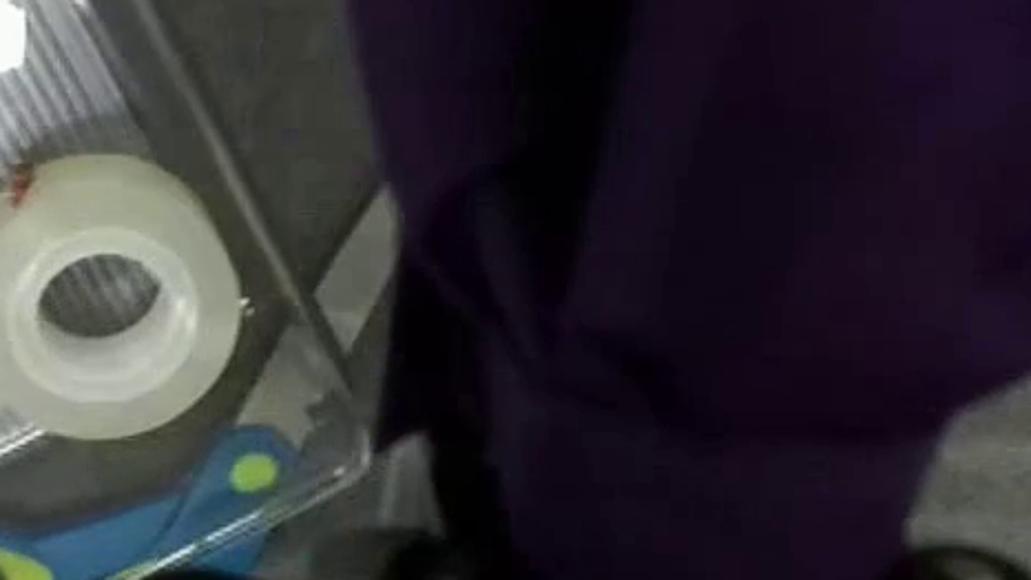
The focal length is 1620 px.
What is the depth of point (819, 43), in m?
0.120
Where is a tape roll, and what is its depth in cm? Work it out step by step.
Location: (102, 386)
Edges: (102, 156), (102, 439)
Size in the image = 439 - 156 = 283 px
Real size ~ 5.5 cm
Depth = focal length * real size / size in the image = 1620 * 5.5 / 283 = 31.5 cm
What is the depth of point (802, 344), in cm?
12.6
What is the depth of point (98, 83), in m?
0.313
